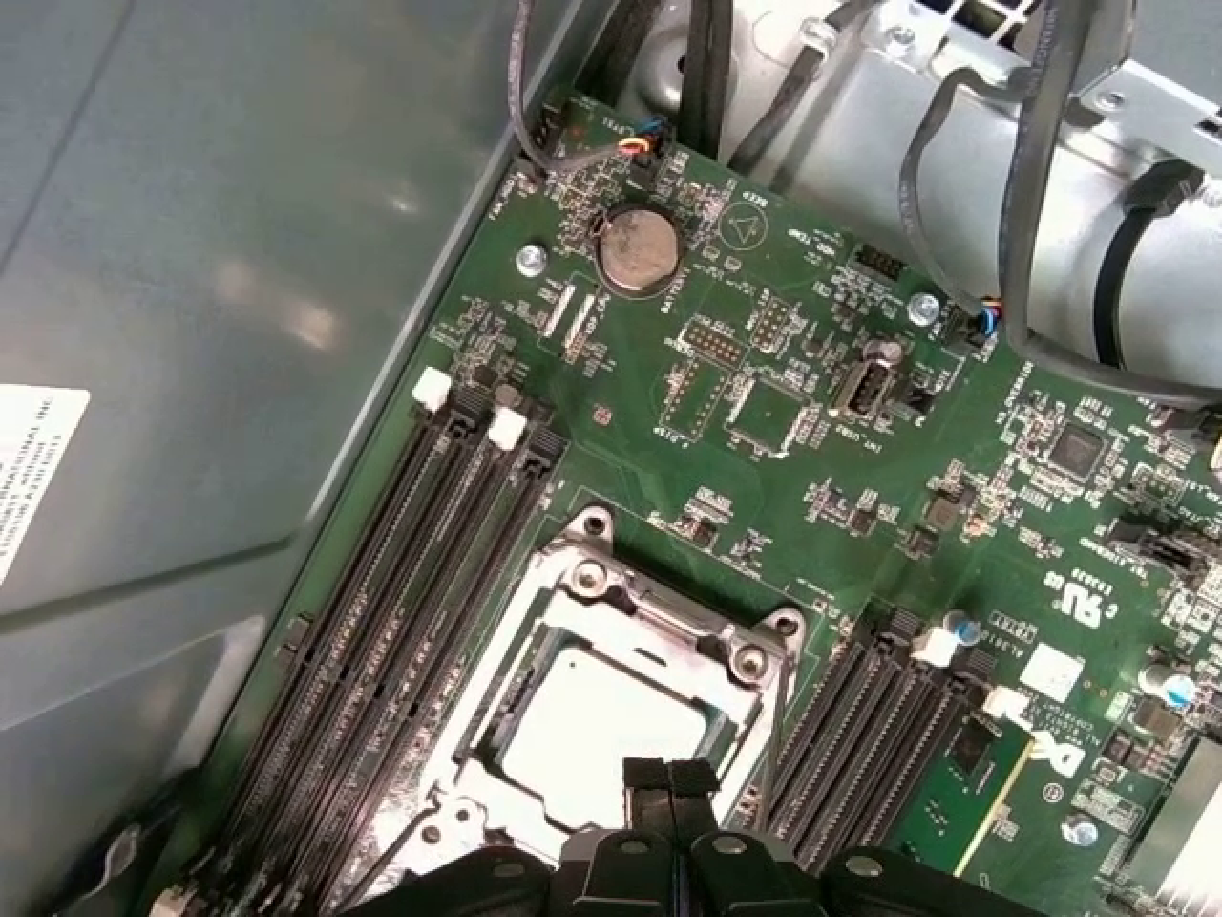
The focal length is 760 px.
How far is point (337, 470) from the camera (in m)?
0.190
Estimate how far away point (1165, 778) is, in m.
0.193
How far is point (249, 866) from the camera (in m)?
0.199
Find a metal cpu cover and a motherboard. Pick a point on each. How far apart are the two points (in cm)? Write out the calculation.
Metal cpu cover: at (604, 669), depth: about 18.9 cm
Motherboard: at (701, 478), depth: about 19.4 cm
Difference in the image plane: about 5.4 cm
Depth difference = 19.4 - 18.9 = 0.5 cm
Total distance = sqrt(difference in the image plane^2 + depth difference^2) = sqrt(5.4^2 + 0.5^2) = 5.4 cm
